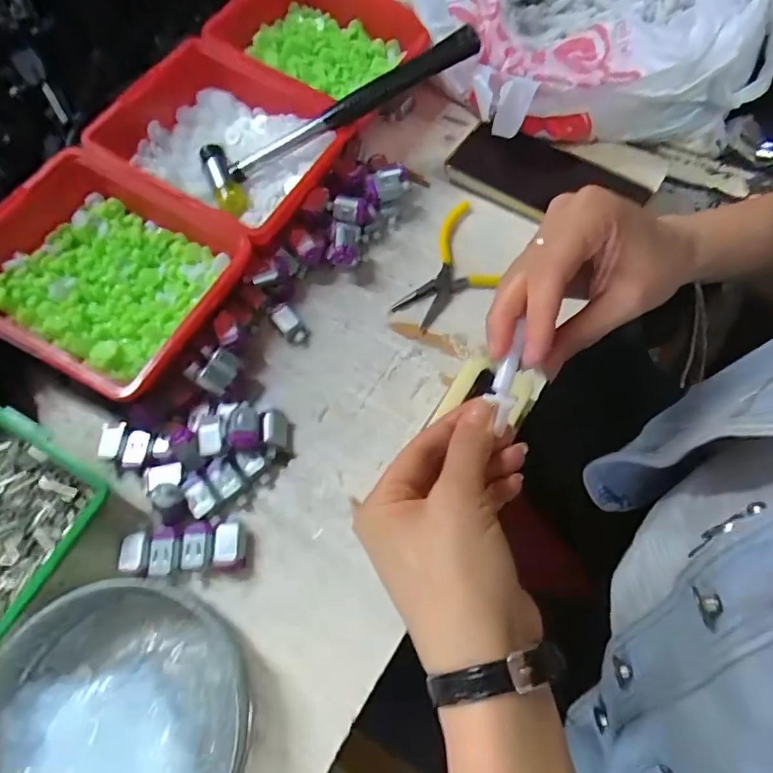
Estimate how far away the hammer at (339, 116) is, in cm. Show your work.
Edge pixels: (205, 175), (481, 46)
Actual size parallel to the image plane: about 24.3 cm
Size in the image = sqrt((481 - 205)^2 + (175 - 46)^2) = 305 px
Focal length: about 500 px
Distance from the camera = focal length * actual size / size in the image = 500 * 24.3 / 305 = 39.8 cm
